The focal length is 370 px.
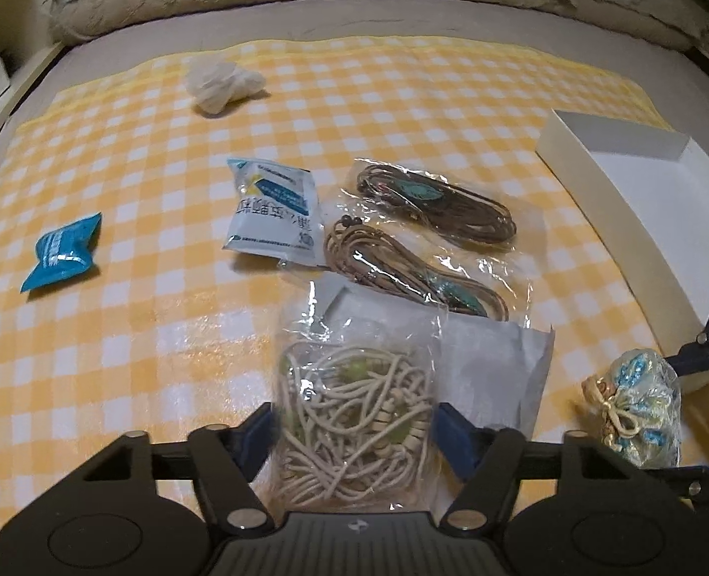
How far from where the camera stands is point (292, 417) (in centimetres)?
12.7

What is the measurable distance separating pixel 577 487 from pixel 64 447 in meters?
0.230

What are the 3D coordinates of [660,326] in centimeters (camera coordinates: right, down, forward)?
(23.0, 2.2, 20.9)

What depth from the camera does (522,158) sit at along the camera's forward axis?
0.313m

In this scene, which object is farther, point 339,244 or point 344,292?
point 339,244

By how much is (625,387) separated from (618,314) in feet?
0.332

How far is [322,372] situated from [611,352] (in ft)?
0.668

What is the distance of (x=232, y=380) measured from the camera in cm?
18.3

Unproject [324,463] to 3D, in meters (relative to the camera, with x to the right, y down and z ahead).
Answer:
(-0.011, 0.061, 0.119)

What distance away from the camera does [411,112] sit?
0.340 m

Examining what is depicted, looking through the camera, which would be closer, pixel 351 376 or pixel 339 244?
pixel 351 376

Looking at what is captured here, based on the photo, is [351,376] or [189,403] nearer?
[351,376]

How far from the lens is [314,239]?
9.58 inches

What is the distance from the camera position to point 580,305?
229mm

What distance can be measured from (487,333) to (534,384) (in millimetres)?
39

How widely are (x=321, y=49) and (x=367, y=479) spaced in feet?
1.564

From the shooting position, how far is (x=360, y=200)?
269 mm

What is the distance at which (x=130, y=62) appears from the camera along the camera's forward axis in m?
0.390

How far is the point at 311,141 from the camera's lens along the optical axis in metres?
0.305

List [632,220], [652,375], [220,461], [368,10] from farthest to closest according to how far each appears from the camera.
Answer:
[368,10], [632,220], [652,375], [220,461]

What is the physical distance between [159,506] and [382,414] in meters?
0.090

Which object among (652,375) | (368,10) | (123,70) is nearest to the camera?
(652,375)

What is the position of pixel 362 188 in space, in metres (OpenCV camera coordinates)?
(0.006, -0.072, 0.265)
